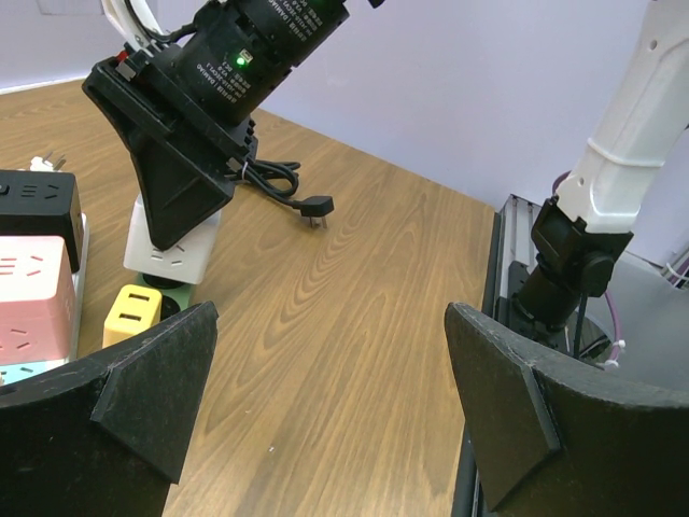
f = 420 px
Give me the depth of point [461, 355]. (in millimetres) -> ~132 millimetres.
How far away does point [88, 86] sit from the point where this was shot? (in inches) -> ~9.0 inches.
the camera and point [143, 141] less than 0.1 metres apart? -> No.
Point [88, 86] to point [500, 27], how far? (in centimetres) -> ~60.6 centimetres.
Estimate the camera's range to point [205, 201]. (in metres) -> ~0.281 metres.
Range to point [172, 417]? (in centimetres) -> ~11.2 centimetres.
